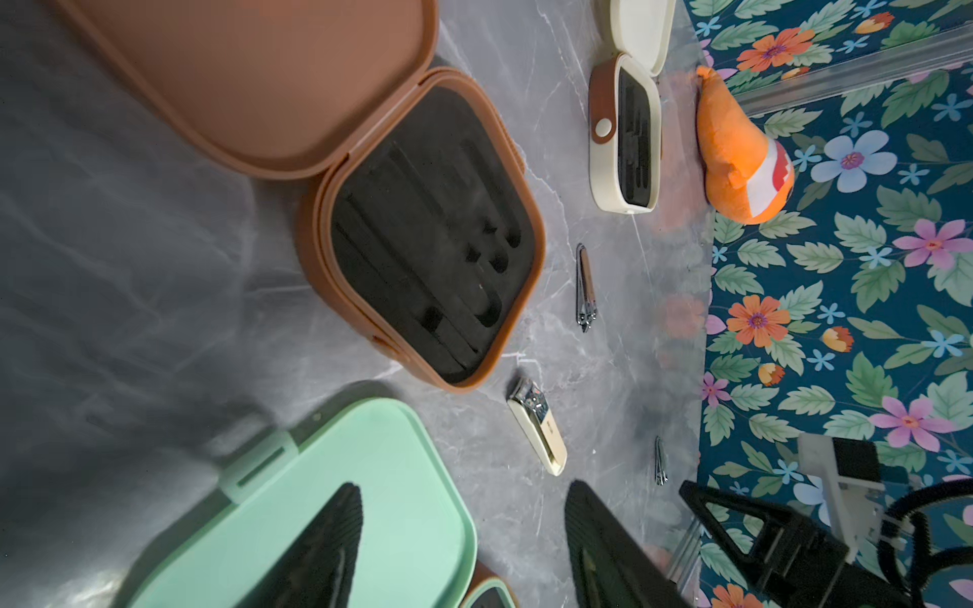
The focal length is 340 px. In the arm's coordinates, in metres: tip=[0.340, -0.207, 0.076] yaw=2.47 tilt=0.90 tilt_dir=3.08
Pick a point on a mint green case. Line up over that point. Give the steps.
Mint green case: pixel (373, 448)
Where the gripper would land: (366, 441)
Error right in the image ~ 0.004 m
Error up in the image ~ -0.003 m
Image right, in the arm's axes = (cos(yaw), sin(yaw)) = (cos(2.47), sin(2.47)) = (-0.783, 0.622)
Image up, in the arm's axes = (-sin(yaw), cos(yaw)) = (-0.622, -0.783)
Move = error right * image right + error up * image up = 0.004 * (-0.783, 0.622) + (-0.003) * (-0.622, -0.783) = (-0.001, 0.005) m
Target = tip + move = (0.340, -0.207) + (-0.001, 0.005) = (0.339, -0.202) m
Distance to move = sqrt((-0.001)**2 + 0.005**2) = 0.005 m
Lined up before the move (within 0.02 m)? 0.005 < 0.02, so yes
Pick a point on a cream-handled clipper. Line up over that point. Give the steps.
Cream-handled clipper: pixel (528, 402)
Where the gripper would land: (366, 441)
Error right in the image ~ 0.101 m
Error up in the image ~ -0.003 m
Image right, in the arm's axes = (cos(yaw), sin(yaw)) = (cos(2.47), sin(2.47)) = (-0.783, 0.622)
Image up, in the arm's axes = (-sin(yaw), cos(yaw)) = (-0.622, -0.783)
Move = error right * image right + error up * image up = 0.101 * (-0.783, 0.622) + (-0.003) * (-0.622, -0.783) = (-0.077, 0.065) m
Target = tip + move = (0.340, -0.207) + (-0.077, 0.065) = (0.263, -0.142) m
Distance to move = sqrt((-0.077)**2 + 0.065**2) = 0.101 m
Lined up before the move (within 0.02 m)? 0.101 >= 0.02, so no
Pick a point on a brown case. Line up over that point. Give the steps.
Brown case: pixel (299, 87)
Where the gripper would land: (366, 441)
Error right in the image ~ -0.031 m
Error up in the image ~ 0.112 m
Image right, in the arm's axes = (cos(yaw), sin(yaw)) = (cos(2.47), sin(2.47)) = (-0.783, 0.622)
Image up, in the arm's axes = (-sin(yaw), cos(yaw)) = (-0.622, -0.783)
Move = error right * image right + error up * image up = -0.031 * (-0.783, 0.622) + 0.112 * (-0.622, -0.783) = (-0.045, -0.107) m
Target = tip + move = (0.340, -0.207) + (-0.045, -0.107) = (0.295, -0.314) m
Distance to move = sqrt((-0.045)**2 + (-0.107)**2) = 0.116 m
Lined up before the move (within 0.02 m)? 0.116 >= 0.02, so no
